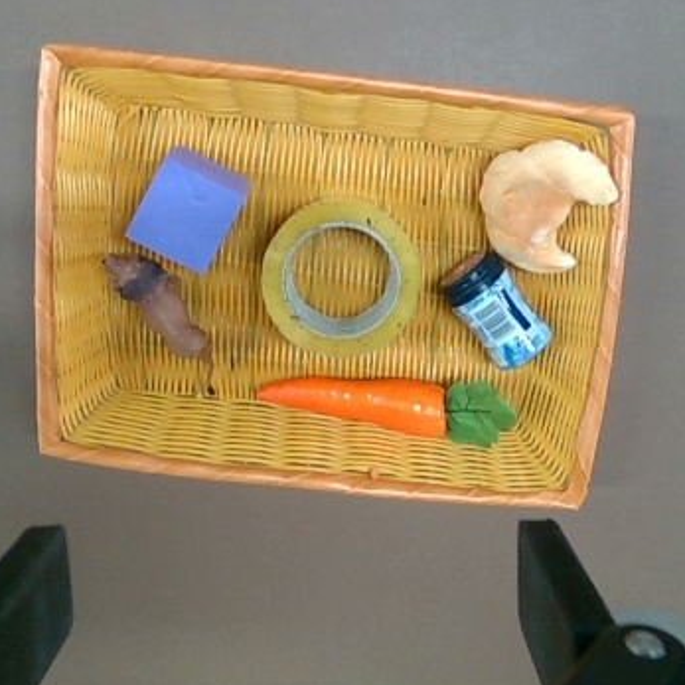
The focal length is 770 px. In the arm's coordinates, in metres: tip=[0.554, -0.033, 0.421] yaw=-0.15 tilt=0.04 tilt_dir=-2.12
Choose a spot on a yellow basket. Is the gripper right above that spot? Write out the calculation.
Yellow basket: at (401, 145)
Going straight down, the gripper lands at: (334, 252)
Error right in the image ≈ 0.051 m
Error up in the image ≈ 0.079 m
Image right, in the arm's axes = (cos(yaw), sin(yaw)) = (cos(-0.15), sin(-0.15)) = (0.989, -0.149)
Image up, in the arm's axes = (-sin(yaw), cos(yaw)) = (0.149, 0.989)
Move = error right × image right + error up × image up = 0.051 × (0.989, -0.149) + 0.079 × (0.149, 0.989) = (0.062, 0.071) m
New position = tip + move = (0.554, -0.033) + (0.062, 0.071) = (0.616, 0.038) m
Length of the move = √(0.062² + 0.071²) = 0.094 m
Lined up (within 0.02 m)? 0.094 ≥ 0.02, so no
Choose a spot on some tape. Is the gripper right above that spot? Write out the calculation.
Tape: at (322, 332)
Going straight down, the gripper lands at: (334, 252)
Error right in the image ≈ -0.009 m
Error up in the image ≈ -0.055 m
Image right, in the arm's axes = (cos(yaw), sin(yaw)) = (cos(-0.15), sin(-0.15)) = (0.989, -0.149)
Image up, in the arm's axes = (-sin(yaw), cos(yaw)) = (0.149, 0.989)
Move = error right × image right + error up × image up = -0.009 × (0.989, -0.149) + (-0.055) × (0.149, 0.989) = (-0.017, -0.053) m
New position = tip + move = (0.554, -0.033) + (-0.017, -0.053) = (0.537, -0.086) m
Length of the move = √((-0.017)² + (-0.053)²) = 0.056 m
Lined up (within 0.02 m)? 0.056 ≥ 0.02, so no
